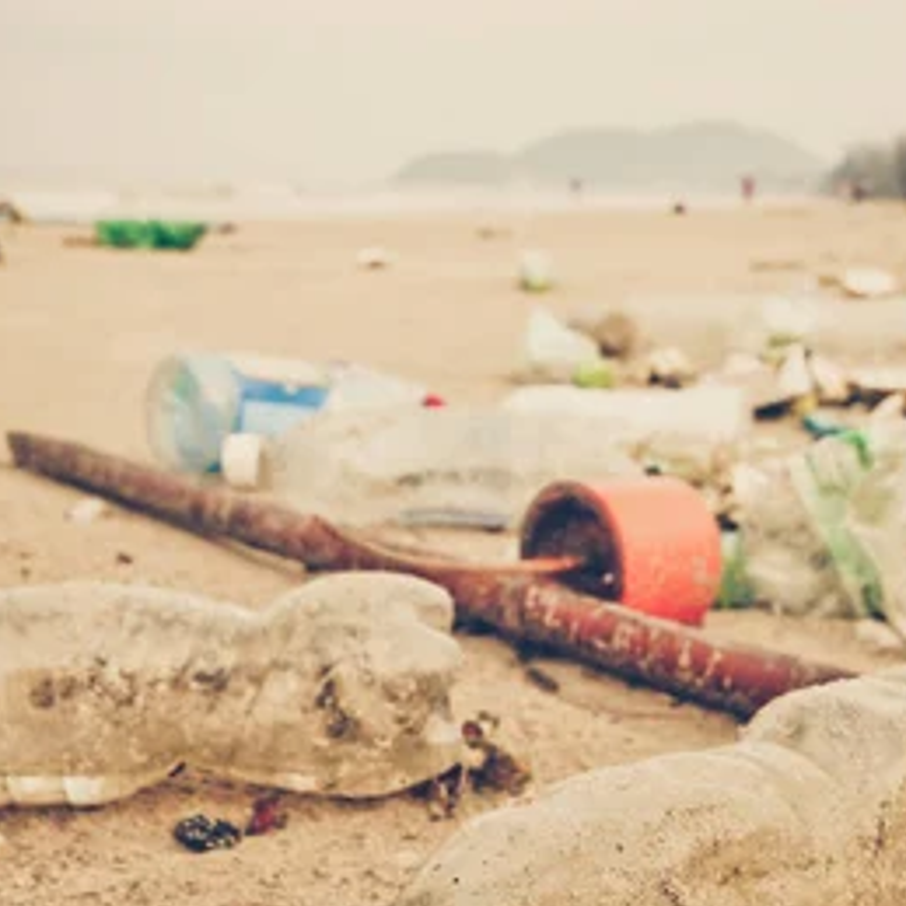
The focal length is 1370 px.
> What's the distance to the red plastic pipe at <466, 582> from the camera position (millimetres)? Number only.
408
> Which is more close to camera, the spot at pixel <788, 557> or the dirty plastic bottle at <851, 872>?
dirty plastic bottle at <851, 872>
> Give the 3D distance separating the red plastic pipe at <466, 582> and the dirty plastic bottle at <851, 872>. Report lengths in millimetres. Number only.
209
